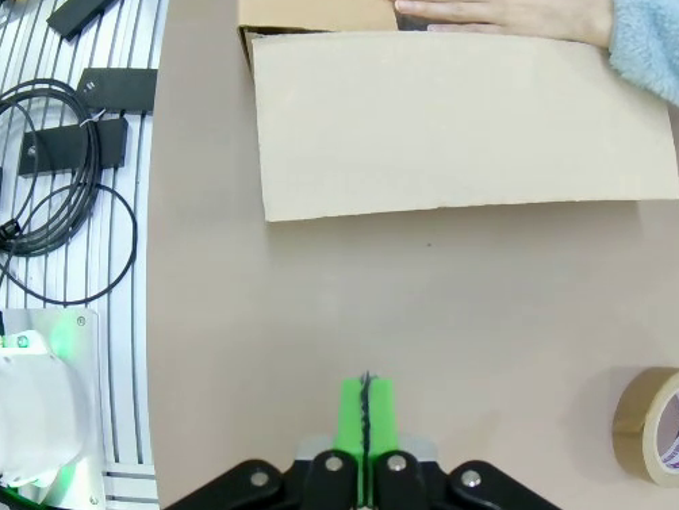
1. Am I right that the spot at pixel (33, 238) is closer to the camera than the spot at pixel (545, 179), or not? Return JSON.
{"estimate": false}
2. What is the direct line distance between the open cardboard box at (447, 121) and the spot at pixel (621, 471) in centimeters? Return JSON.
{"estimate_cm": 35.5}
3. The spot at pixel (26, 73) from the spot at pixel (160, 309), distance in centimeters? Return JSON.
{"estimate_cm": 46.5}
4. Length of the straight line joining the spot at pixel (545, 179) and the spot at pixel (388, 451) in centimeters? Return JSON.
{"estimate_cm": 25.2}
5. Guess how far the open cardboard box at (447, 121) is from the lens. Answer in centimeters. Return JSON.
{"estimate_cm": 30.5}
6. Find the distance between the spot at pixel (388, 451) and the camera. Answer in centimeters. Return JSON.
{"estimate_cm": 10.8}
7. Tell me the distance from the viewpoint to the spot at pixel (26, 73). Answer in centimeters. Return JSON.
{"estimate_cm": 55.3}
